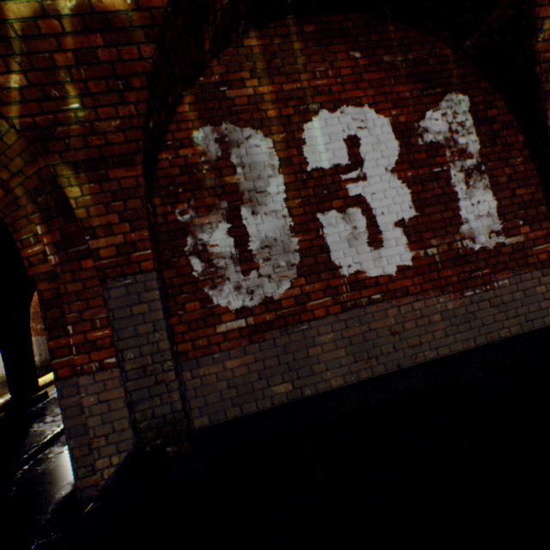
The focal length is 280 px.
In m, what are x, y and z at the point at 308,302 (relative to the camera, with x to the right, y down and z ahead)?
(0.36, 0.28, 2.88)

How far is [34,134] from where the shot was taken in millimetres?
2225

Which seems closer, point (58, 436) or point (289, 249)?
point (289, 249)

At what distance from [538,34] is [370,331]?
11.3 feet

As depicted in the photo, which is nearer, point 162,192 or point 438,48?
point 162,192

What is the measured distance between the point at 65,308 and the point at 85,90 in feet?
6.03

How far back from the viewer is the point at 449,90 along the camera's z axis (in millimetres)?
3289

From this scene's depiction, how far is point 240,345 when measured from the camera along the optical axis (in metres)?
2.76

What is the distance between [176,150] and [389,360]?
3134 mm

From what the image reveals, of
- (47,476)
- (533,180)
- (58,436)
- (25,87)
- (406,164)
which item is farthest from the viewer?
(58,436)

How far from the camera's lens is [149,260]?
249 centimetres

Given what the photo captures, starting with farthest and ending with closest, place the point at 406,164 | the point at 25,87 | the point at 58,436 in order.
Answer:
the point at 58,436, the point at 406,164, the point at 25,87

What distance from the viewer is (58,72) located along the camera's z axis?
2102mm

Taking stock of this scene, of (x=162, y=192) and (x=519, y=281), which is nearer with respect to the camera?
(x=162, y=192)

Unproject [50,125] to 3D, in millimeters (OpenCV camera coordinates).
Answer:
(-1820, -1207, 2227)

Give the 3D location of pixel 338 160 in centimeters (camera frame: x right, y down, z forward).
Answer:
(70, -127, 304)

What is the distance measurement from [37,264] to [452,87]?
4920 millimetres

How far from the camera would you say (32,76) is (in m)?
2.08

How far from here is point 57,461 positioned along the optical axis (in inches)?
185

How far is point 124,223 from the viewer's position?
2.46 m

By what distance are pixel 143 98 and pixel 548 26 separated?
402 cm

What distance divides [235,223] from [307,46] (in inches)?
86.2

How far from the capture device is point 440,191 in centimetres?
318
